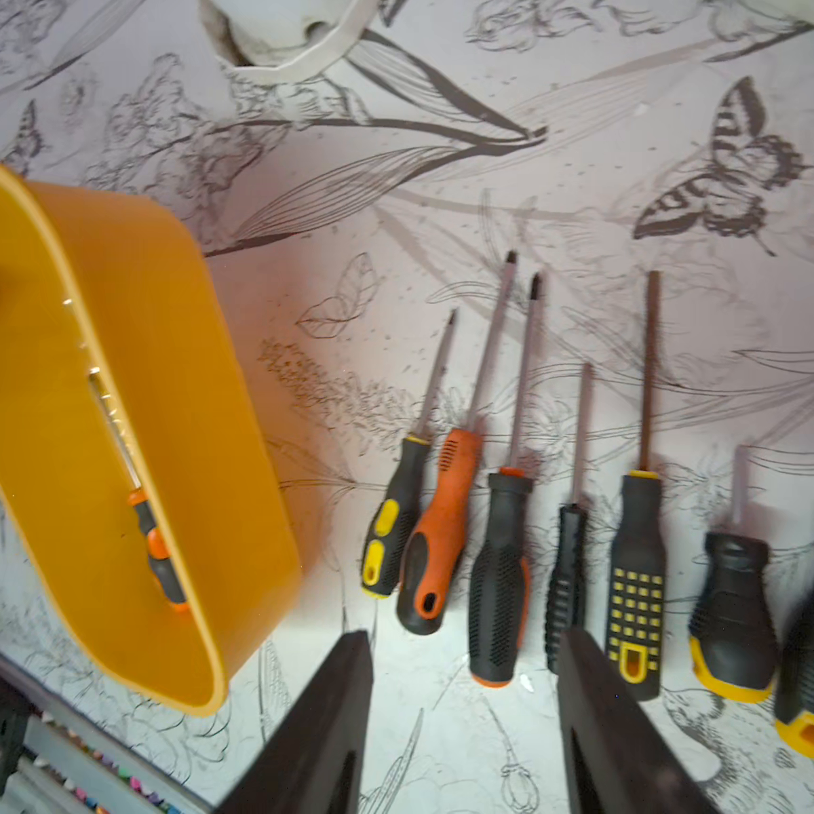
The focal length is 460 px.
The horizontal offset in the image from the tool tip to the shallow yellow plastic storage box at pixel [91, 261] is 141 mm left.
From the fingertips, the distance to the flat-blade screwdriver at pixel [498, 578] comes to 132 mm.
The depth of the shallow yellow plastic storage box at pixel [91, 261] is 171 mm.
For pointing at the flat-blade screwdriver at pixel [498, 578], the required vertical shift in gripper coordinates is down.
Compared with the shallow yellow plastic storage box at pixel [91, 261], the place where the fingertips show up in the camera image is lower.
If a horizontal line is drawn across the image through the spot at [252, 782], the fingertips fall above it.
